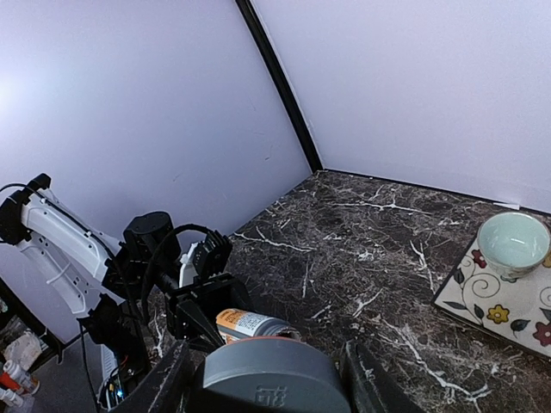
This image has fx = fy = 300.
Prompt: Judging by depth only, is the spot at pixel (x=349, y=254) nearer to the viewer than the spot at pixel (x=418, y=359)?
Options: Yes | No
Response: No

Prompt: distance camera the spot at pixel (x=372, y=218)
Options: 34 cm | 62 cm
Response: 62 cm

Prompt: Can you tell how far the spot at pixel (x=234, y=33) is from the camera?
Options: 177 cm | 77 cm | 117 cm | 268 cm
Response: 77 cm

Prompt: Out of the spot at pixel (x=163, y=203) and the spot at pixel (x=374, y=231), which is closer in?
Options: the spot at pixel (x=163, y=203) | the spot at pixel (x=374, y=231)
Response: the spot at pixel (x=374, y=231)

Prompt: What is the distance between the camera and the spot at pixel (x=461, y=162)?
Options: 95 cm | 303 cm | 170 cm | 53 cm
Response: 53 cm

